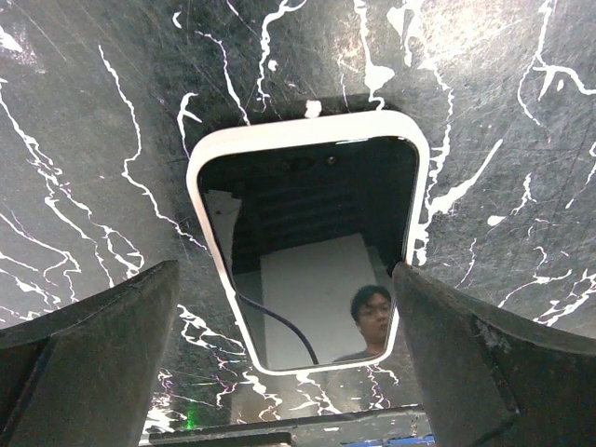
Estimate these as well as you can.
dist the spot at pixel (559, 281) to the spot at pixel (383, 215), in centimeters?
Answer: Somewhere around 11.7 cm.
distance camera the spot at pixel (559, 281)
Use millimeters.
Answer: About 178 mm.
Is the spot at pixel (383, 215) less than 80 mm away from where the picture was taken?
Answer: No
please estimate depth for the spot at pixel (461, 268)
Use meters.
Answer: 0.168 m from the camera.
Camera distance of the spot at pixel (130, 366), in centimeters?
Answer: It's about 10.6 cm away.
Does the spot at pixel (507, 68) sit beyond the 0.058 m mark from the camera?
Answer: Yes
